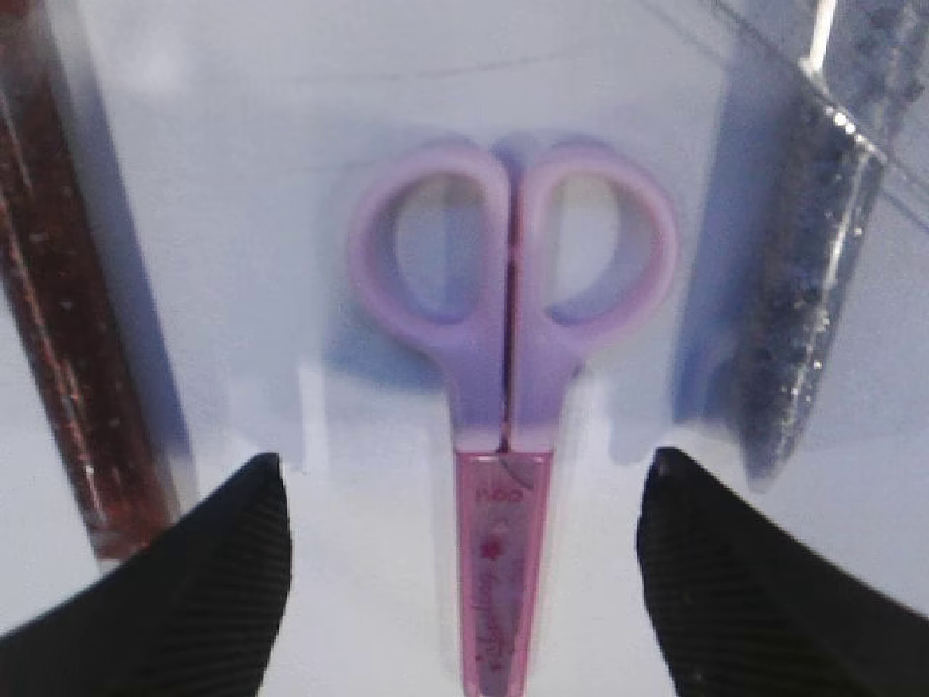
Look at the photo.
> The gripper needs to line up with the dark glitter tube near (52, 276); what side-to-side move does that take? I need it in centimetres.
Left 6.3 cm
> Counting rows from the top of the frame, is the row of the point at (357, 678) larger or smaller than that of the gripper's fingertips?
Larger
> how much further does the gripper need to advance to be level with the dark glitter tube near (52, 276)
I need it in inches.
0.2 in
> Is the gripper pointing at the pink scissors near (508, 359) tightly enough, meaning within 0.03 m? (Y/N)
Y
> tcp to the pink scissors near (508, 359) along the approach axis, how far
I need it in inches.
0.4 in
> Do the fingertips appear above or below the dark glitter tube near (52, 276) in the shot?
Below
